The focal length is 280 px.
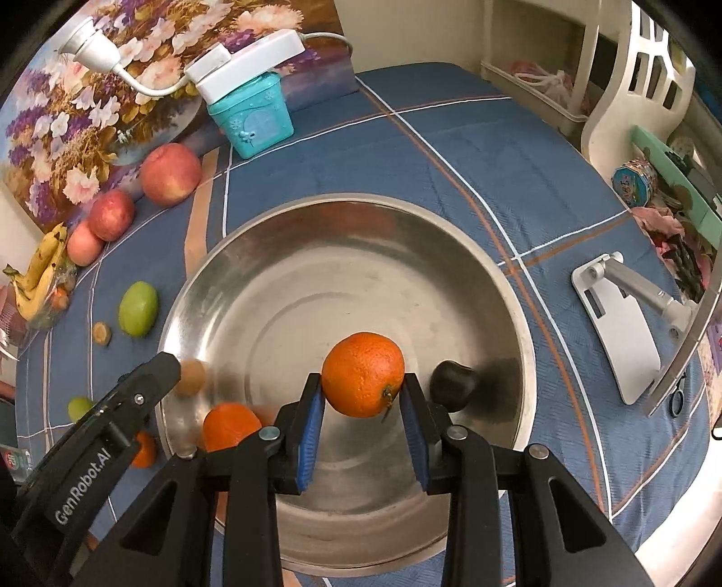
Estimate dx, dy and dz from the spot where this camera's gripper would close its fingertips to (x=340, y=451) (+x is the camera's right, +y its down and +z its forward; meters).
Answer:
(-0.012, 0.045, 0.016)

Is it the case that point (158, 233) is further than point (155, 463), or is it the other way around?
point (158, 233)

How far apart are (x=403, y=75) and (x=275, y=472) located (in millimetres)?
462

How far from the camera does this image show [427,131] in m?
0.229

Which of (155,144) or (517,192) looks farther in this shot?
(155,144)

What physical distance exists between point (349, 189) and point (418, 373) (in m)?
0.146

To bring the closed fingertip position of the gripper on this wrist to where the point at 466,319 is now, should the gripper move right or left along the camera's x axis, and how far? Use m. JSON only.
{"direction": "right", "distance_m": 0.061}

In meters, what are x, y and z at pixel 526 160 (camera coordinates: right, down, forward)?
(0.159, -0.144, 0.201)

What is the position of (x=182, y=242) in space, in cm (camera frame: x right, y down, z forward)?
(-16.5, -6.4, 21.6)

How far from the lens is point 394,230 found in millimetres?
169

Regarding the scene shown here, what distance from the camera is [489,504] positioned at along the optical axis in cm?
4.7

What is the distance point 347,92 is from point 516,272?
0.313 m

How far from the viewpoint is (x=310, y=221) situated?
179 millimetres

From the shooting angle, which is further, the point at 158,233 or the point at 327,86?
the point at 327,86

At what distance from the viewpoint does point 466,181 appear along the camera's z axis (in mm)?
194

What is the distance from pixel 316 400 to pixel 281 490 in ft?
0.132

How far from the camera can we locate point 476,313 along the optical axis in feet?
0.483

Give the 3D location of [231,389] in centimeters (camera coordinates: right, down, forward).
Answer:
(-8.6, 5.3, 16.7)

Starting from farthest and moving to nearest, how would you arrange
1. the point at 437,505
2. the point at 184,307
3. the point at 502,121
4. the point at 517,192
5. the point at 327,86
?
the point at 327,86 → the point at 502,121 → the point at 517,192 → the point at 184,307 → the point at 437,505

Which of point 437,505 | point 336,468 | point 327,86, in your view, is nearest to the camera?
point 437,505

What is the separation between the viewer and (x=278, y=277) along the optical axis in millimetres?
189

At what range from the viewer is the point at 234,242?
174mm

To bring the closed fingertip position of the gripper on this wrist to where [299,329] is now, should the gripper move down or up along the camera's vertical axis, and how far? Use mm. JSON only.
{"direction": "up", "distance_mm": 24}

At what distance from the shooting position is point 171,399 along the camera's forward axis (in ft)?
0.479

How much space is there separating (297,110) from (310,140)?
0.096 meters

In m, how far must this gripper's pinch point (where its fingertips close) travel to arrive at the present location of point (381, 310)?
0.058

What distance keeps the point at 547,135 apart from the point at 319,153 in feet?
0.845
